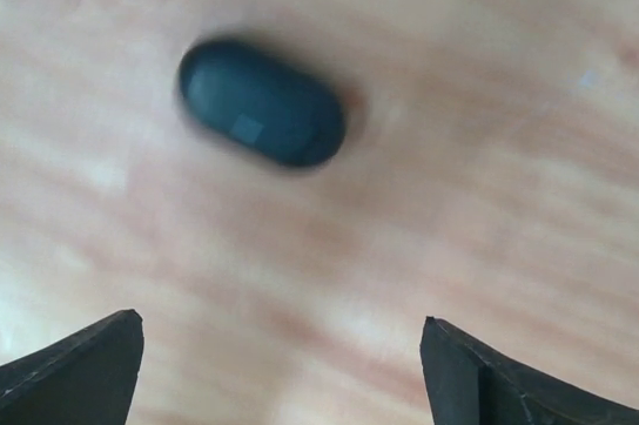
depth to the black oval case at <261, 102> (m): 0.179
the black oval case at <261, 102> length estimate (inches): 2.6
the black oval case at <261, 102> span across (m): 0.033
